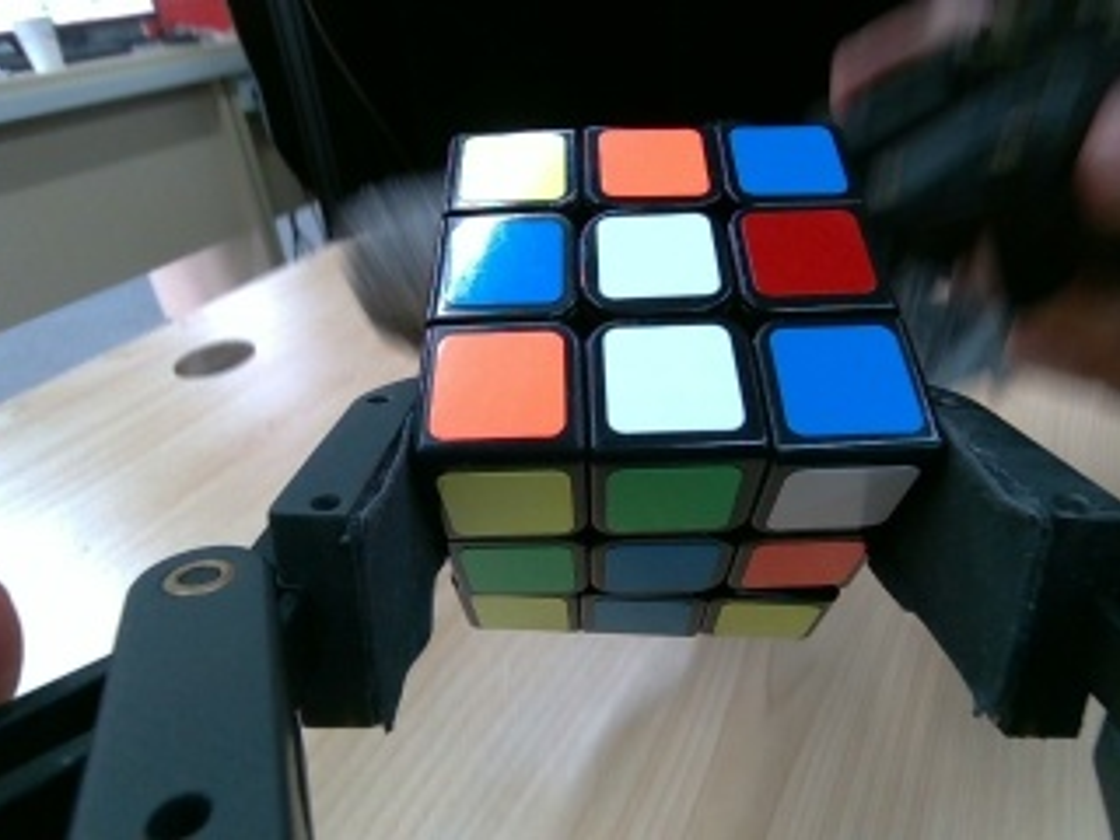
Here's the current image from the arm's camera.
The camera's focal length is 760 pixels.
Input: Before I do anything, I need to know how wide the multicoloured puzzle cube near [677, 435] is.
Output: 5.9 centimetres.
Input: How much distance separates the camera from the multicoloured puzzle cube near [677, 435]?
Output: 8.5 centimetres.
